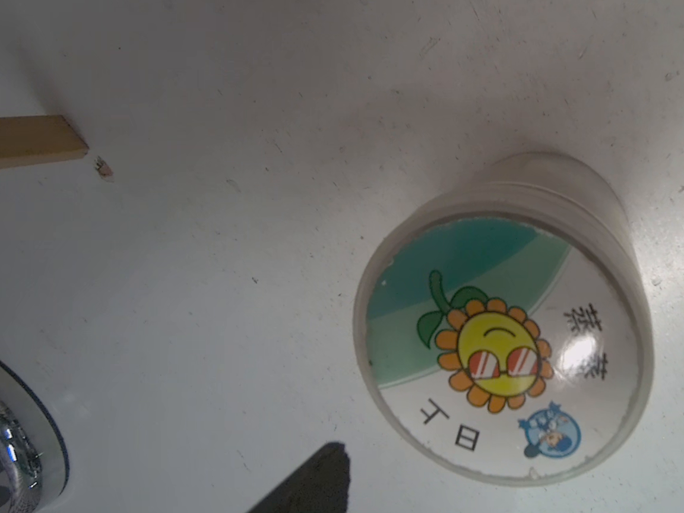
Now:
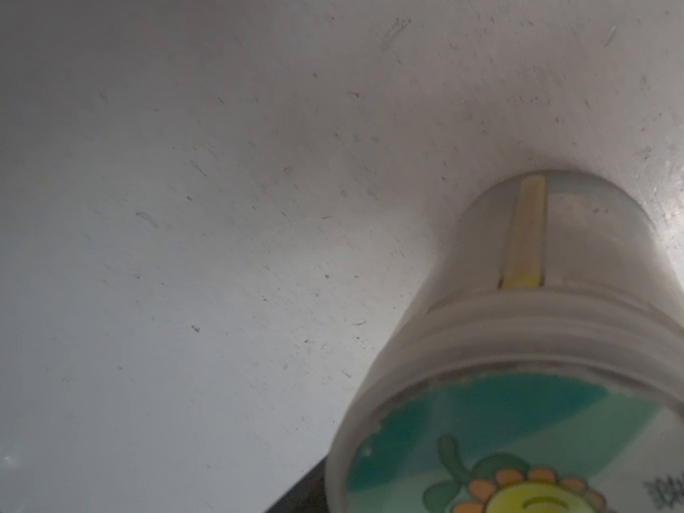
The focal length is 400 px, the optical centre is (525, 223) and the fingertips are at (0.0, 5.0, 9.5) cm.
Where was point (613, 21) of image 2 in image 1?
[585, 41]
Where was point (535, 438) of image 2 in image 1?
[492, 273]
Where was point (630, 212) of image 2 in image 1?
[595, 180]
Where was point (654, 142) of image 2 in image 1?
[617, 133]
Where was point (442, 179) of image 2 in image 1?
[456, 158]
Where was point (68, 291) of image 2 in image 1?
[165, 244]
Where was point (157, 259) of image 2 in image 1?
[235, 219]
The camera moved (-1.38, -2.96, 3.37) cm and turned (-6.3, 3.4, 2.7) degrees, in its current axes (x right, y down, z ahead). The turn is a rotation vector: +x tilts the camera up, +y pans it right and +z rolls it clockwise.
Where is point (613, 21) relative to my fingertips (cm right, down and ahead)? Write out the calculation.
Match in image 1: (585, 41)
Lens distortion: small
Corrected for the turn = (585, 41) rotated by (6.3, -3.4, -2.7) degrees = (554, -16)
Shift in x = 554 − 613 = -59 px
Pixels from centre = 554 − 525 = 29 px
Depth = (focal length × move right − pixels from centre × move ahead) / shift = (400 × (-1.38) − 29 × 3.37) / (-59) = (-552 − 97.73) / (-59) = -649.73 / (-59) = 11.0 cm
Right of the camera ≈ 2.4 cm
Down from the camera ≈ -5.2 cm
Offset = (right, down, depth) − fingertips = (2.4, -5.2, 11.0) − (0.0, 5.0, 9.5) = (2.4, -10.2, 1.5) cm
Between the fingers? no
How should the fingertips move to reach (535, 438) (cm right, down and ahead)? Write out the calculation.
Match in image 1: (492, 273)
Lens distortion: small
Corrected for the turn = (492, 273) rotated by (6.3, -3.4, -2.7) degrees = (470, 231)
Shift in y = 231 − 438 = -207 px
Pixels from centre = 231 − 223 = 8 px
Depth = (focal length × move down − pixels from centre × move ahead) / shift = (400 × (-2.96) − 8 × 3.37) / (-207) = (-1184 − 26.96) / (-207) = -1210.96 / (-207) = 5.9 cm
Right of the camera ≈ 0.1 cm
Down from the camera ≈ 2.9 cm
Offset = (right, down, depth) − fingertips = (0.1, 2.9, 5.9) − (0.0, 5.0, 9.5) = (0.1, -2.1, -3.6) cm
Between the fingers? no
